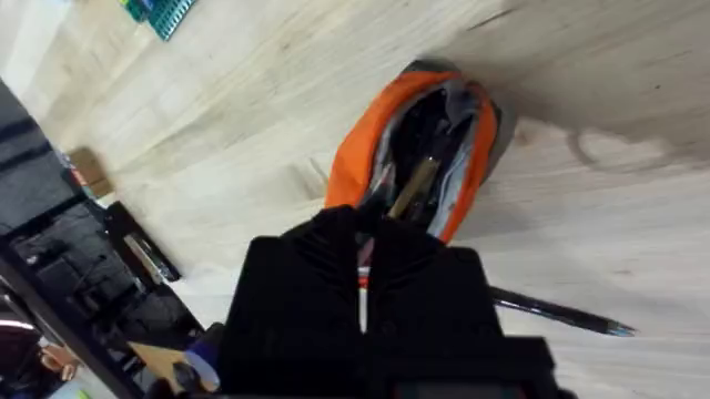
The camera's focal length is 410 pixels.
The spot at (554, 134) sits 28 centimetres from the camera.
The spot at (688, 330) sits 31 centimetres from the camera.
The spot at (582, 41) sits 24 centimetres from the camera.
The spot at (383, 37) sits 30 centimetres from the camera.
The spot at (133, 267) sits 76 centimetres from the camera.
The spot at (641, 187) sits 27 centimetres from the camera.
